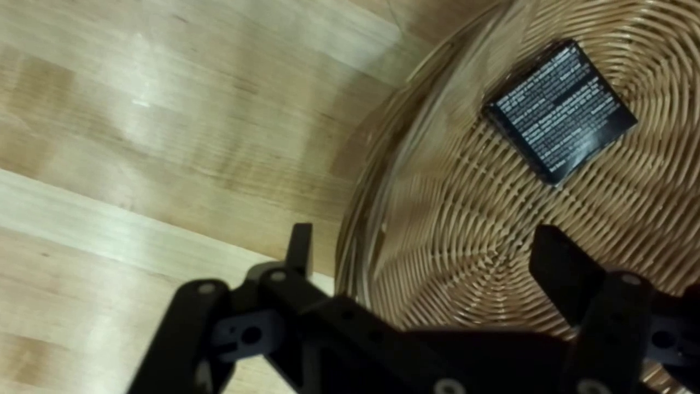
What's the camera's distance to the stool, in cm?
stool not visible
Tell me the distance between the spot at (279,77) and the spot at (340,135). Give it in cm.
4.0 centimeters
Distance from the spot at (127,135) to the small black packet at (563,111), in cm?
20.6 centimeters
